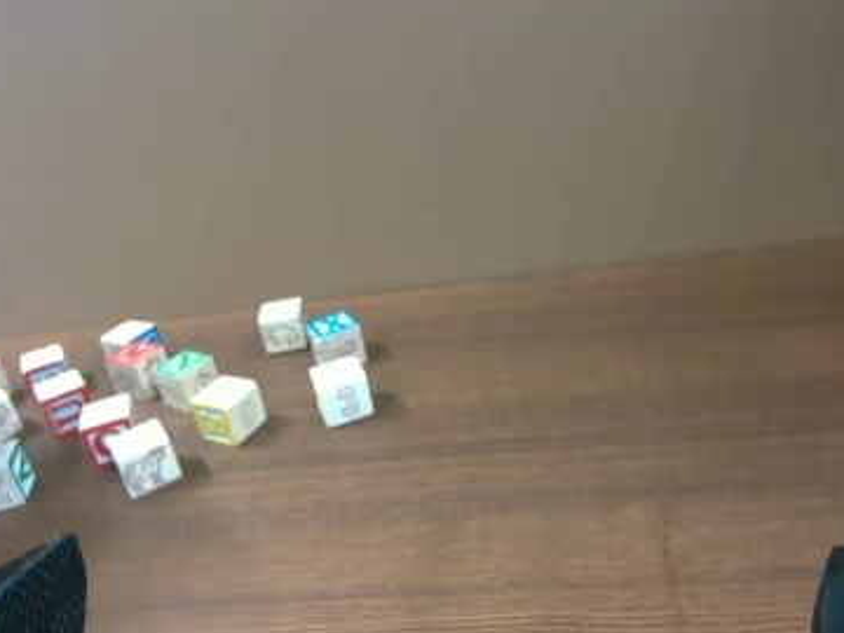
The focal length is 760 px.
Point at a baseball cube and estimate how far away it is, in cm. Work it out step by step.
Location: (230, 402)
Endpoints: (218, 377), (240, 444)
Apparent span = √((240 − 218)² + (444 − 377)²) = 71 px
Physical span ≈ 4.5 cm
Depth = focal length × physical span / apparent span = 760 × 4.5 / 71 = 48.2 cm
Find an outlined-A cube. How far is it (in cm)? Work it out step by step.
Location: (106, 420)
Endpoints: (106, 399), (106, 463)
Apparent span = 463 − 399 = 64 px
Physical span ≈ 3.9 cm
Depth = focal length × physical span / apparent span = 760 × 3.9 / 64 = 46.3 cm
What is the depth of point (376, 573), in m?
0.356
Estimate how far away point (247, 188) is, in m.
0.618
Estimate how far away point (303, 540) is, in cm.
38.2
